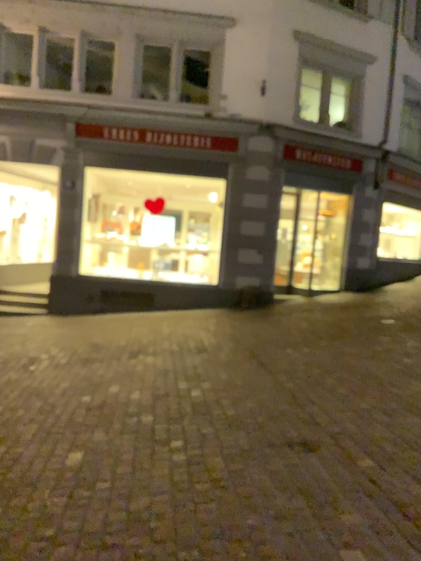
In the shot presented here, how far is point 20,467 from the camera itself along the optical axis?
9.17 feet

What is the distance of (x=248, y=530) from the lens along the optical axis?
2084 mm

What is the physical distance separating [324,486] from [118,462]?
120cm

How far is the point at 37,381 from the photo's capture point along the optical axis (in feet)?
15.3

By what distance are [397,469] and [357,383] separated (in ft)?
5.19

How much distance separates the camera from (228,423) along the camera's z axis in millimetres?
3357

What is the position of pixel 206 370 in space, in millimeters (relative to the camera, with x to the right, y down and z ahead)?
(-36, 981, 4816)

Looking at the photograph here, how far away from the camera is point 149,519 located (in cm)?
220

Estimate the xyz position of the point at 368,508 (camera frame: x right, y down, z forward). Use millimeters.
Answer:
(748, 1104, 2223)

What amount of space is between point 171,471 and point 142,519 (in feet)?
1.57

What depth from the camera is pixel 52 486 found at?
8.34ft

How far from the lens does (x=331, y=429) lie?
3.19 meters

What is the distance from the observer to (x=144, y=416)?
3.57m

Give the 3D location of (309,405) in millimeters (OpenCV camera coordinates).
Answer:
(773, 1019, 3664)

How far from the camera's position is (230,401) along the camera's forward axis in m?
3.83
